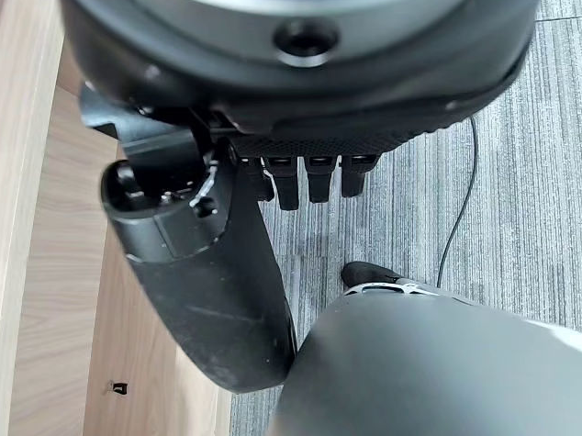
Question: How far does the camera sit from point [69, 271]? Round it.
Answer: 58 centimetres

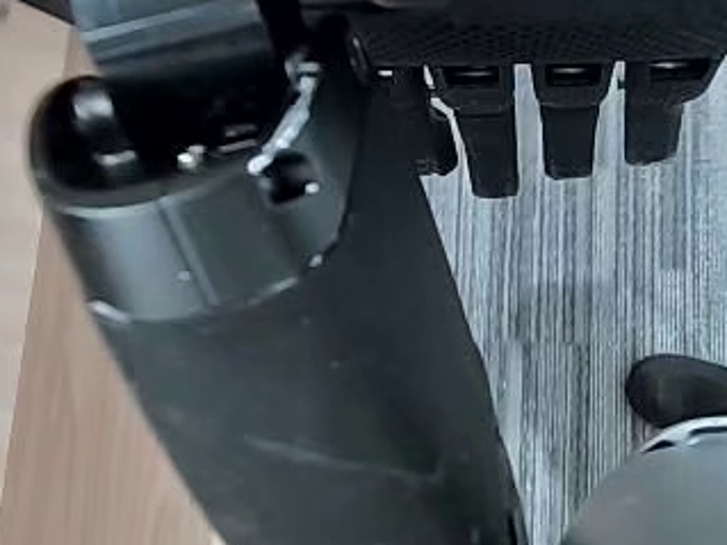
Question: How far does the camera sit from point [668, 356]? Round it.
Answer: 52 centimetres

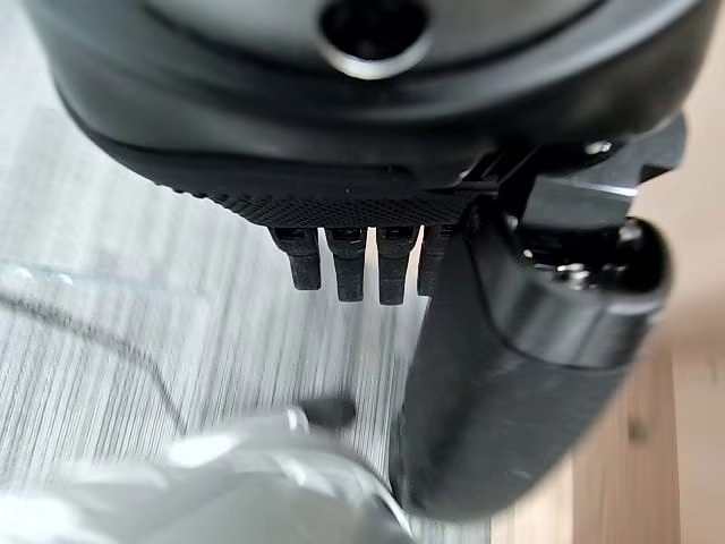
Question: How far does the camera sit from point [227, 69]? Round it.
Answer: 4 centimetres

